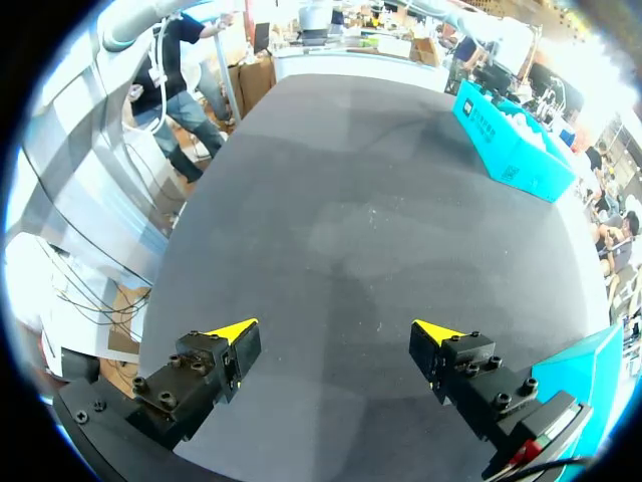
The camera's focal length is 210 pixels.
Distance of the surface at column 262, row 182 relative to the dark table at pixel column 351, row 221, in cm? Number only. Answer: 17.7
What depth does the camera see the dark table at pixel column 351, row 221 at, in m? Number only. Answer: 0.312
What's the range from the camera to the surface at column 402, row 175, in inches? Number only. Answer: 14.3
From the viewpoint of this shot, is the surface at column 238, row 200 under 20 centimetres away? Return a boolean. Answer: False
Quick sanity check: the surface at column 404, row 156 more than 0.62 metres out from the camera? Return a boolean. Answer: False
